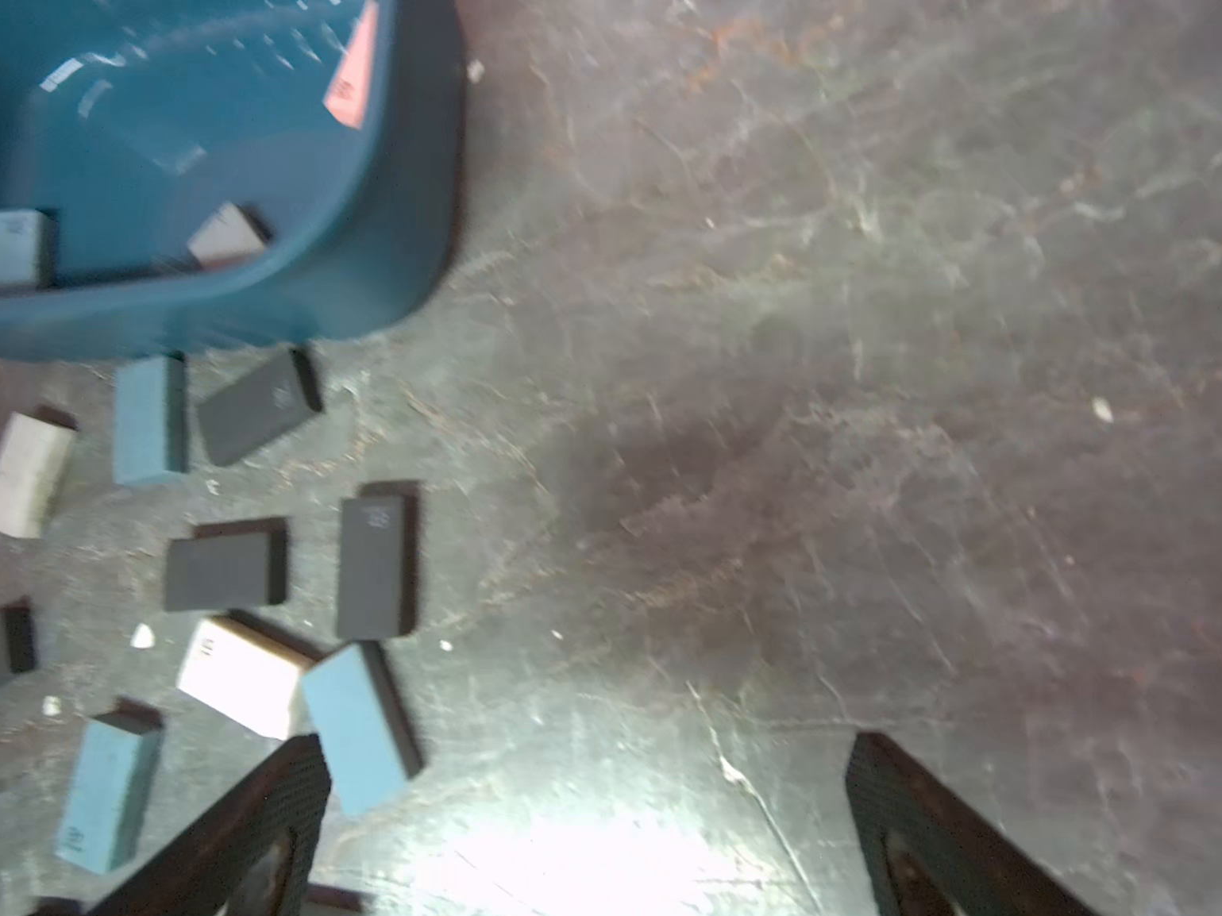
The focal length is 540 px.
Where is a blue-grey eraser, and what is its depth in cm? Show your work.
Location: (120, 748)
Opposite edges: (72, 781), (146, 801)
Apparent span = √((146 − 72)² + (801 − 781)²) = 77 px
Physical span ≈ 2.7 cm
Distance = focal length × physical span / apparent span = 540 × 2.7 / 77 = 18.9 cm
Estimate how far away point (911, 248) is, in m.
0.164
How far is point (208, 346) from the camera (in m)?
0.195
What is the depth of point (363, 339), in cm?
20.3
